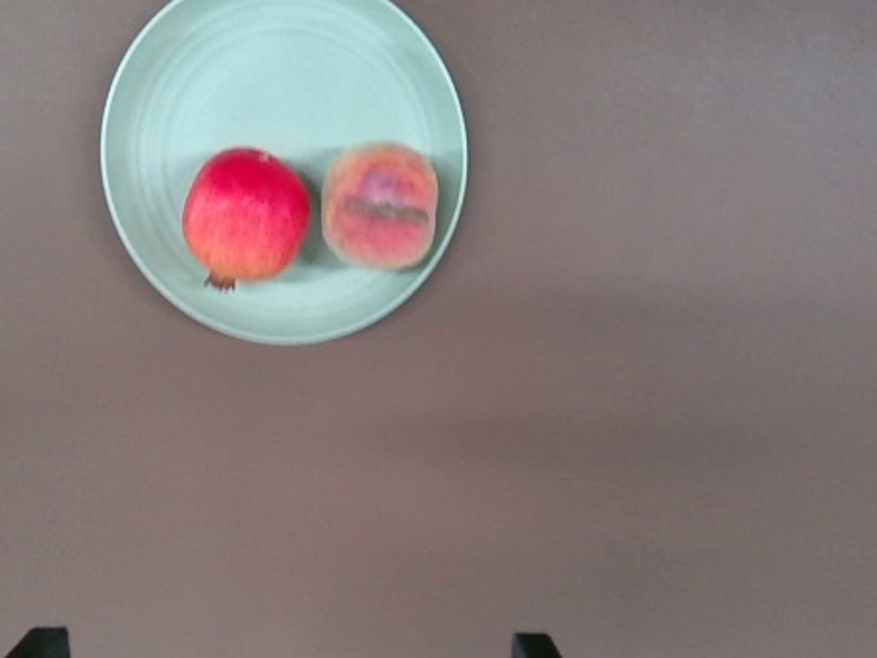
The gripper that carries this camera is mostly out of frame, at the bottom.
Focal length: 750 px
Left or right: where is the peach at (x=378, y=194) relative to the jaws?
Right.

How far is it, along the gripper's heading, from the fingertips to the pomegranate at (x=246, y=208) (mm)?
277mm.

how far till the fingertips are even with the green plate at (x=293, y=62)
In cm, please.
33.1cm.

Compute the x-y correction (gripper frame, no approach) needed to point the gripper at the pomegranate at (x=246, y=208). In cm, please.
Left 4.4cm; up 12.4cm.

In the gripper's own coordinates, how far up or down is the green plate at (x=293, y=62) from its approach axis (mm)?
Up 219mm.

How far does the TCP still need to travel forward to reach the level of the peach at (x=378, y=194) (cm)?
28.5cm.

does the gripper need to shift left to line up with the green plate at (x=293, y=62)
Yes.

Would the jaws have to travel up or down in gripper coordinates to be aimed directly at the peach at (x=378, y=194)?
Up.

